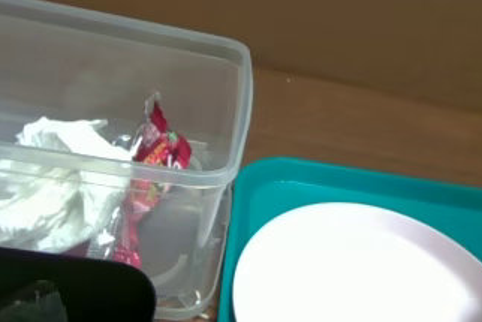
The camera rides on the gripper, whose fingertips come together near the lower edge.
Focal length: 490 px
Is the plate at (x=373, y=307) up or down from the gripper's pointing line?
Down.
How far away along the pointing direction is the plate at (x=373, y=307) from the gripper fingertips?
16.1 cm.
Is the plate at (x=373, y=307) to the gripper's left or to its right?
Right.
